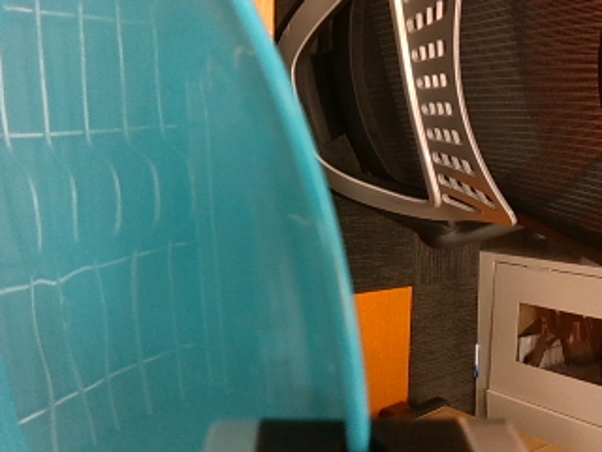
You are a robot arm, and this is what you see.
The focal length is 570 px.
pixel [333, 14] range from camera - 86.7 centimeters.
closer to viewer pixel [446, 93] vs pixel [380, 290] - Pixel [446, 93].
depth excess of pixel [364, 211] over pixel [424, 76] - 77.8 centimeters.
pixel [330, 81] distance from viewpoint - 97.2 centimeters.
